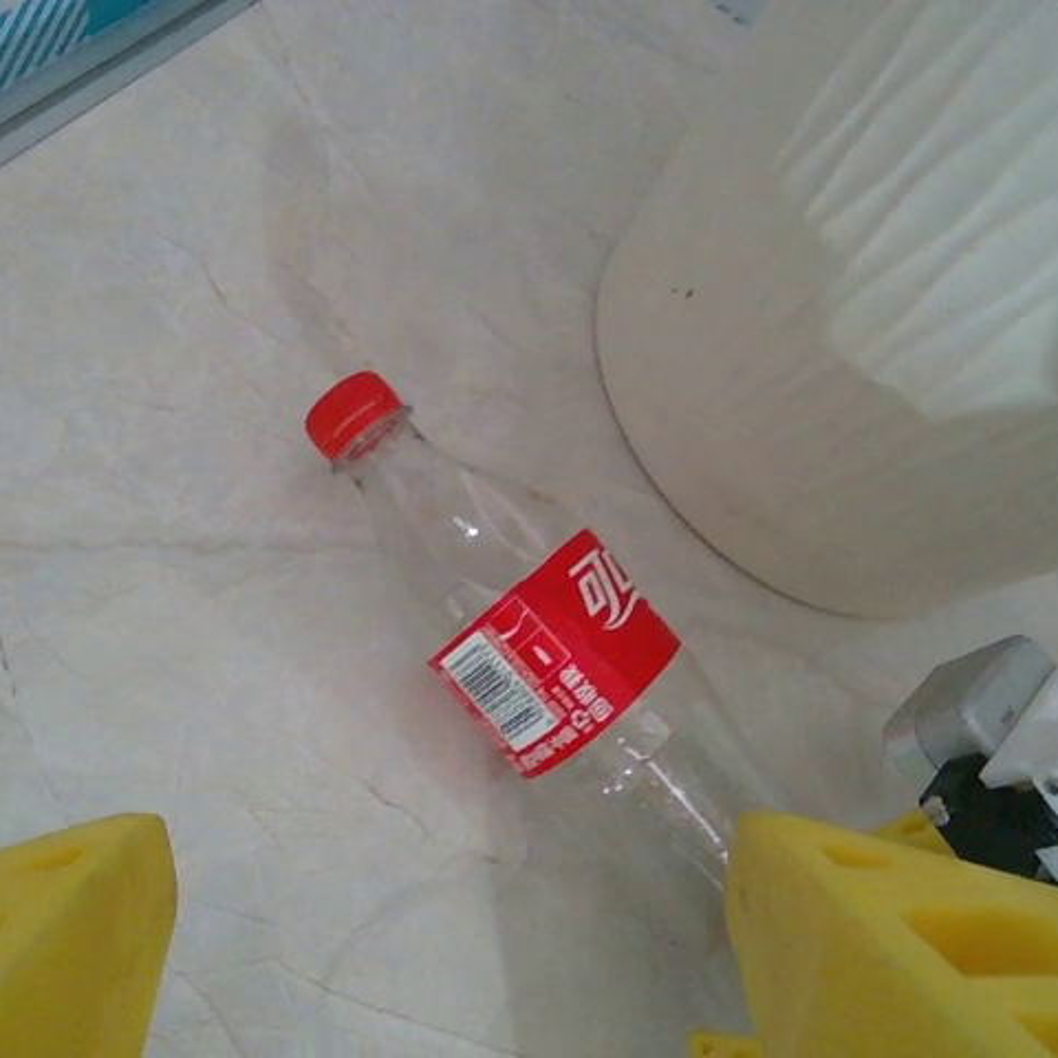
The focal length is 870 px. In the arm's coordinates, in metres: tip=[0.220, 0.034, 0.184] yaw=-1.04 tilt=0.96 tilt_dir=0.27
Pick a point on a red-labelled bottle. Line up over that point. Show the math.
Red-labelled bottle: at (558, 651)
Where the gripper would land: (231, 920)
Error right in the image ~ 0.072 m
Error up in the image ~ 0.066 m
Image right, in the arm's axes = (cos(yaw), sin(yaw)) = (cos(-1.04), sin(-1.04)) = (0.506, -0.862)
Image up, in the arm's axes = (-sin(yaw), cos(yaw)) = (0.862, 0.506)
Move = error right * image right + error up * image up = 0.072 * (0.506, -0.862) + 0.066 * (0.862, 0.506) = (0.093, -0.029) m
Goal = tip + move = (0.220, 0.034) + (0.093, -0.029) = (0.313, 0.005) m
Distance to move = sqrt(0.093**2 + (-0.029)**2) = 0.097 m
Lined up to begin with (within 0.02 m)? 0.097 >= 0.02, so no
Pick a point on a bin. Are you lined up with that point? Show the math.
Bin: at (898, 329)
Where the gripper would land: (231, 920)
Error right in the image ~ 0.145 m
Error up in the image ~ 0.142 m
Image right, in the arm's axes = (cos(yaw), sin(yaw)) = (cos(-1.04), sin(-1.04)) = (0.506, -0.862)
Image up, in the arm's axes = (-sin(yaw), cos(yaw)) = (0.862, 0.506)
Move = error right * image right + error up * image up = 0.145 * (0.506, -0.862) + 0.142 * (0.862, 0.506) = (0.196, -0.053) m
Goal = tip + move = (0.220, 0.034) + (0.196, -0.053) = (0.416, -0.019) m
Distance to move = sqrt(0.196**2 + (-0.053)**2) = 0.203 m
Lined up (within 0.02 m)? 0.203 >= 0.02, so no
